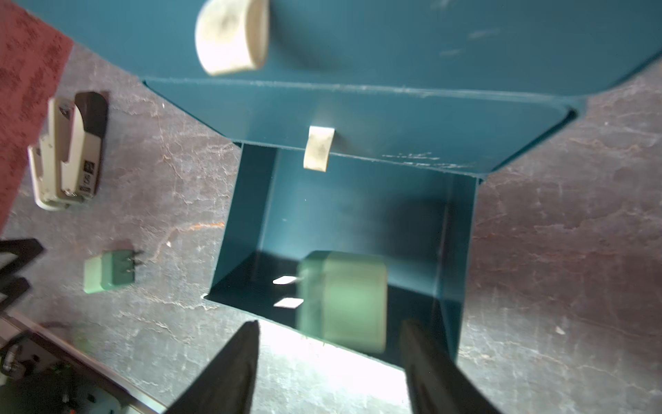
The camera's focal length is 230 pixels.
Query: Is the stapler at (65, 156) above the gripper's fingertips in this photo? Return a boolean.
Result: True
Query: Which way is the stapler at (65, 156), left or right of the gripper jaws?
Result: left
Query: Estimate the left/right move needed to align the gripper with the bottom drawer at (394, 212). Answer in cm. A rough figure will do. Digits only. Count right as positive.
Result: 6
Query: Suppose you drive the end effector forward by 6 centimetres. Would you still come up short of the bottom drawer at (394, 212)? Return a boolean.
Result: True
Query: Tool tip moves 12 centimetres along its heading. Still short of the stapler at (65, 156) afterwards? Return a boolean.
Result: True
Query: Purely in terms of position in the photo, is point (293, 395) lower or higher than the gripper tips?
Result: Lower
